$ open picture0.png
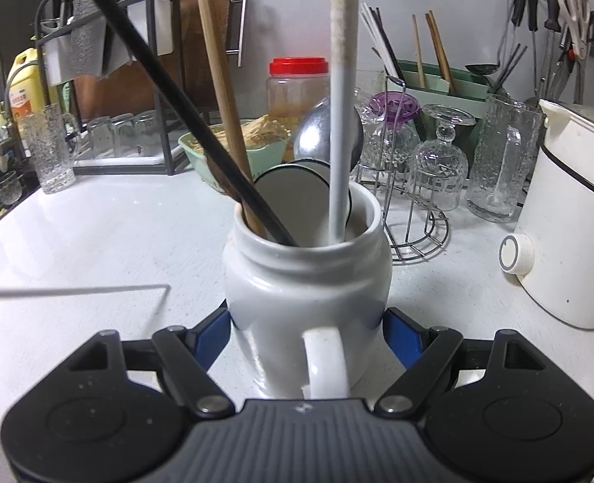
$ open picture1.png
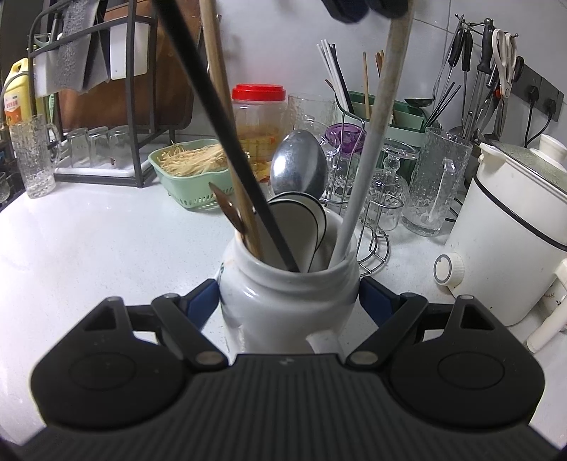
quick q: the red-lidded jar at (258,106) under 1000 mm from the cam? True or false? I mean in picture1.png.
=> True.
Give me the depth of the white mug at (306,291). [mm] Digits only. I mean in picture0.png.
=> 100
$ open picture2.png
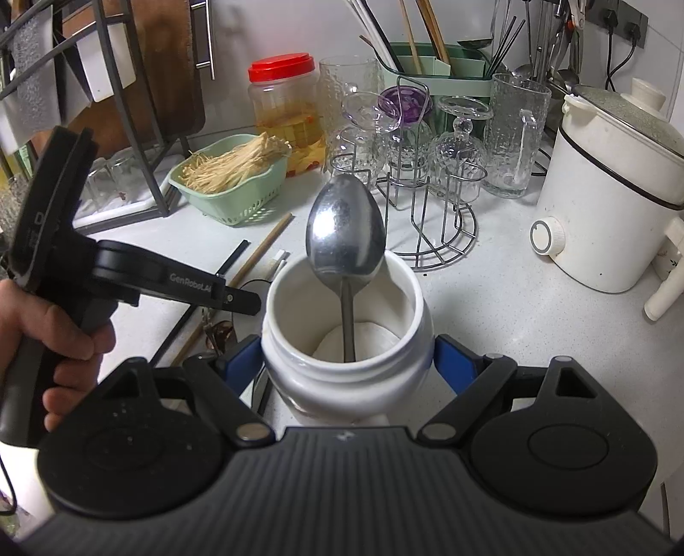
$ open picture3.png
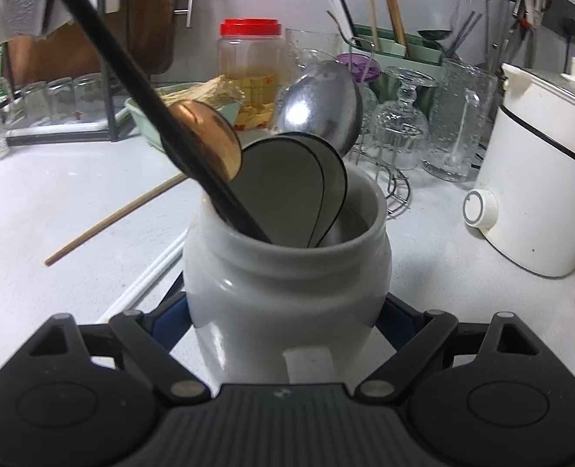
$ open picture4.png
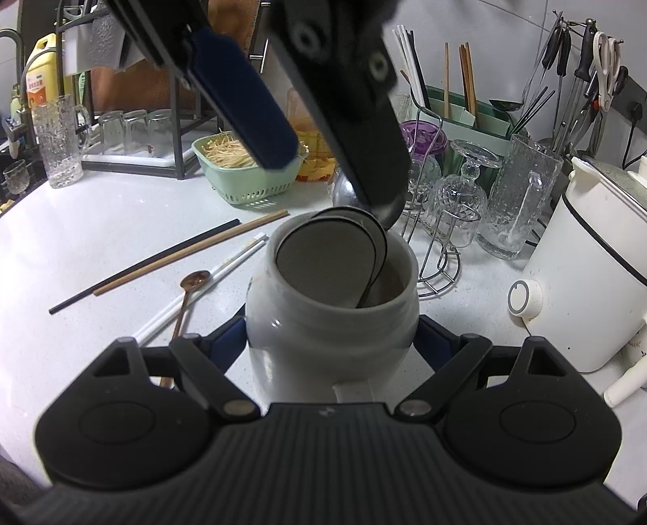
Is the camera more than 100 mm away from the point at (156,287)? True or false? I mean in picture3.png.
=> True.
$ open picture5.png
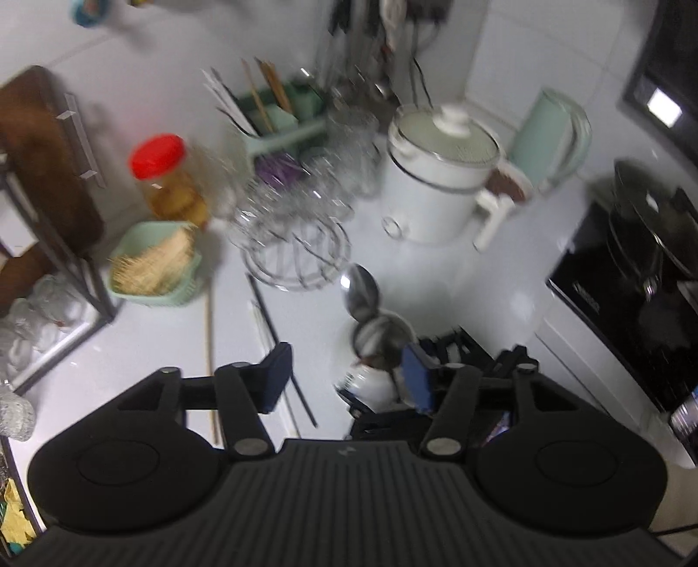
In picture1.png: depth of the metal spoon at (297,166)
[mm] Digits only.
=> 147
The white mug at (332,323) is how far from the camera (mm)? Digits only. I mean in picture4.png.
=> 96
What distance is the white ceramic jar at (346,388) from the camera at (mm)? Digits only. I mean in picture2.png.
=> 103
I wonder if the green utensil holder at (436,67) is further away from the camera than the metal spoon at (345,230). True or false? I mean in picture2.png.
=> True.
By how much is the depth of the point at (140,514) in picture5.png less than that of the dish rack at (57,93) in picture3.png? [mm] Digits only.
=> 360
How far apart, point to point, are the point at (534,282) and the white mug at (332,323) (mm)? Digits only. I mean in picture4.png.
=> 256
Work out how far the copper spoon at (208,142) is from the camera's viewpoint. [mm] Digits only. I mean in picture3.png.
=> 81
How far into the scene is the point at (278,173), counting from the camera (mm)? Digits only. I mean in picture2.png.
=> 356
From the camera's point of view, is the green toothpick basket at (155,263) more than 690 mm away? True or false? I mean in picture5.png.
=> False.
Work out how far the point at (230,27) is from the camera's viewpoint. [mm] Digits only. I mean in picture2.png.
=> 354
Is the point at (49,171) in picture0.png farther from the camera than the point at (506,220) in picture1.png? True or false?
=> True.
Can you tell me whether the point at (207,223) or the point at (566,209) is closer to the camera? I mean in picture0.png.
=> point at (566,209)
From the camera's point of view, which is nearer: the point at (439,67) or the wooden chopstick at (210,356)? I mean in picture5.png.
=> wooden chopstick at (210,356)
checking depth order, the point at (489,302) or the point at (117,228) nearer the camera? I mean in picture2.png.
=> point at (489,302)
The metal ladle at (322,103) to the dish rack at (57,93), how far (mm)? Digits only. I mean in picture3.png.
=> 510
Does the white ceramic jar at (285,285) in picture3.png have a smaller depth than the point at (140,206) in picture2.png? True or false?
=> True.
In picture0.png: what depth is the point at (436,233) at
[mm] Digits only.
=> 326
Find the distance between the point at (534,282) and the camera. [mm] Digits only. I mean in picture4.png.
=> 247
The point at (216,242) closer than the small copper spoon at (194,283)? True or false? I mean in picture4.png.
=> False.
